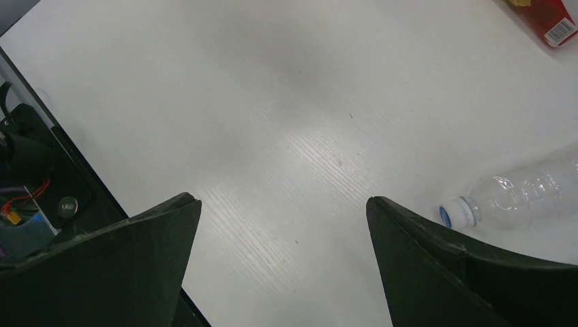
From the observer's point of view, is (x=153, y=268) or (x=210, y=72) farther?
(x=210, y=72)

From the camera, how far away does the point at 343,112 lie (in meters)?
0.374

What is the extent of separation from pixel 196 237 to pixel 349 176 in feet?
0.679

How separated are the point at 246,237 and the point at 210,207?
0.201 ft

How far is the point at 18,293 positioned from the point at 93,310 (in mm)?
22

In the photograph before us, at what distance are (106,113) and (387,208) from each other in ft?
1.446

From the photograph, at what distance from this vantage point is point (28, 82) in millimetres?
458

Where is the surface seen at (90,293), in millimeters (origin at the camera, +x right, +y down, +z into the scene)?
(-46, 31, 68)

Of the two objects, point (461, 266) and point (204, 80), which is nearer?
point (461, 266)

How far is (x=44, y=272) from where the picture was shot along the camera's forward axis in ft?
0.181

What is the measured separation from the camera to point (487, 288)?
0.197 ft

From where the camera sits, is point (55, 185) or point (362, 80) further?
point (55, 185)

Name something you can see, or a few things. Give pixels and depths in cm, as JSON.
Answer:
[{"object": "capped bottle", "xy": [517, 197], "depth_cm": 27.9}]

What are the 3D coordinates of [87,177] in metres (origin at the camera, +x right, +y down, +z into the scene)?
(-0.280, 0.021, 0.409)

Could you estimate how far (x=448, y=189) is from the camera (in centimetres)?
33.9

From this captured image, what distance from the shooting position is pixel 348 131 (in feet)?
1.210

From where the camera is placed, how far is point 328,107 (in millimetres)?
378

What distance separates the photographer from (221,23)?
0.424 metres
